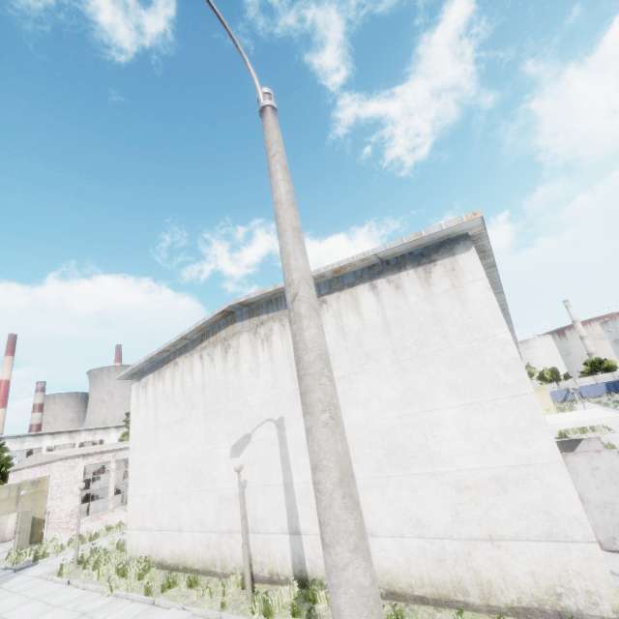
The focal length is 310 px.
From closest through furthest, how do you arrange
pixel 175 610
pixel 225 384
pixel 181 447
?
pixel 175 610, pixel 225 384, pixel 181 447

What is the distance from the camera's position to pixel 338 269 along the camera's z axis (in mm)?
9430

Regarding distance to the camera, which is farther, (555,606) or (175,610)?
(175,610)

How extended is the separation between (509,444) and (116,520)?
84.6 ft

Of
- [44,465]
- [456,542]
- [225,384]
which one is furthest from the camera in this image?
[44,465]

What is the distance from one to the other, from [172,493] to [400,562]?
9.26 m

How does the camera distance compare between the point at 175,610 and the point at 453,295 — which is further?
the point at 175,610

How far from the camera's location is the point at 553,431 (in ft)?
78.3

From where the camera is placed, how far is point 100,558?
14234mm

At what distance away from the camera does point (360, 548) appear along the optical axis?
2627 millimetres

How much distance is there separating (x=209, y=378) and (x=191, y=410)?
64.3 inches

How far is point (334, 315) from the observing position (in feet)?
31.8

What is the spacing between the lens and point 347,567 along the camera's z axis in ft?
8.34

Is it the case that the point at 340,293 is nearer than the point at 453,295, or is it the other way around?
the point at 453,295

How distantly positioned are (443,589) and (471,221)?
830cm

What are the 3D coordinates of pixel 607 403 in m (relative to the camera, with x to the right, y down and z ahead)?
(37.00, 11.69, 38.38)

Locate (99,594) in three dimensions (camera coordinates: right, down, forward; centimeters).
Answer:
(-727, 984, 1070)

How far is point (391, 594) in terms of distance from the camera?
7.29 metres

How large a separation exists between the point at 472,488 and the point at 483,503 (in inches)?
12.1

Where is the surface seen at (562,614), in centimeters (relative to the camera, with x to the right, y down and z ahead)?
(462, 557, 565)

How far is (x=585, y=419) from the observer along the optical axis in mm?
8008

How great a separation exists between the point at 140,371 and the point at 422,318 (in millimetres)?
13927

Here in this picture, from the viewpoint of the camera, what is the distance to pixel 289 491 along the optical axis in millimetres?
9367
